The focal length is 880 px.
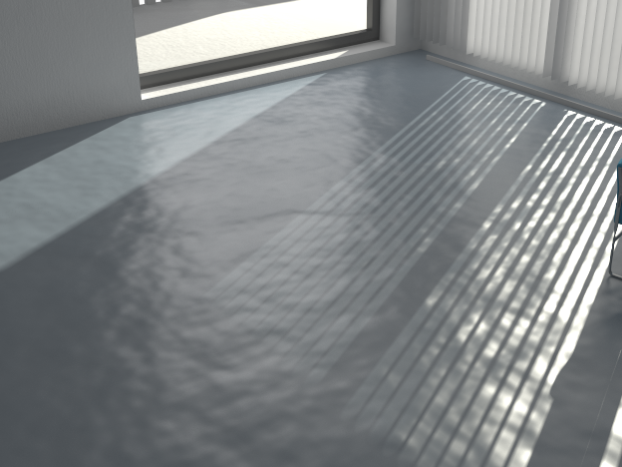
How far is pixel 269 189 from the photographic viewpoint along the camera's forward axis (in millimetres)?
6415

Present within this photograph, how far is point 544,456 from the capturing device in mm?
3867

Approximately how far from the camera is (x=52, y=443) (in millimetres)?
4003

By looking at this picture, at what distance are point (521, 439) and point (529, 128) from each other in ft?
13.3

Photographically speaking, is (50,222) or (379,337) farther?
(50,222)

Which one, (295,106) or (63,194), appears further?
(295,106)

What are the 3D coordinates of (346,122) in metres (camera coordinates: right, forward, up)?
(0.31, 7.64, 0.97)

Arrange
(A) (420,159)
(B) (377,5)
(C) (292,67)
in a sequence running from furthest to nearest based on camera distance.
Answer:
1. (B) (377,5)
2. (C) (292,67)
3. (A) (420,159)

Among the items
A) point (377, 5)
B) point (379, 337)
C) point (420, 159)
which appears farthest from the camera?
point (377, 5)

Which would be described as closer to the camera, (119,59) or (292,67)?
(119,59)

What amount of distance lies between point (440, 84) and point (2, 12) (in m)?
4.03

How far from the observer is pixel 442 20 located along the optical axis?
9.08 metres

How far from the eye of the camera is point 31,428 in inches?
161

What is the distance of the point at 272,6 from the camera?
8.75 m

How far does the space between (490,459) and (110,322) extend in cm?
219

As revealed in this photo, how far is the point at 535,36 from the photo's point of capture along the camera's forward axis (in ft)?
26.9

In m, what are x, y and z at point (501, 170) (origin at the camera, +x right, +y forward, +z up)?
(1.45, 6.68, 0.48)

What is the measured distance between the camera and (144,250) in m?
5.60

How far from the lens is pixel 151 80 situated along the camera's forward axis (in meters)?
8.18

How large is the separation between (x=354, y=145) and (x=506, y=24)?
2.32 meters

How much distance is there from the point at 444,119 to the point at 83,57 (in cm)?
312

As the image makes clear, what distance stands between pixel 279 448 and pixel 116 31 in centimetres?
472

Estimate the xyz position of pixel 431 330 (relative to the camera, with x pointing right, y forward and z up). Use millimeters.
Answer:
(646, 4752, -522)
